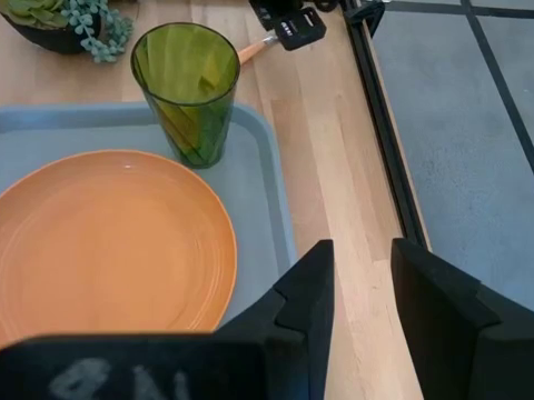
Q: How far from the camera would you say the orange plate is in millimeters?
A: 383 millimetres
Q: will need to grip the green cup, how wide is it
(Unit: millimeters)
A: 90 millimetres
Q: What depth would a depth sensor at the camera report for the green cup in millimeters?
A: 348 millimetres
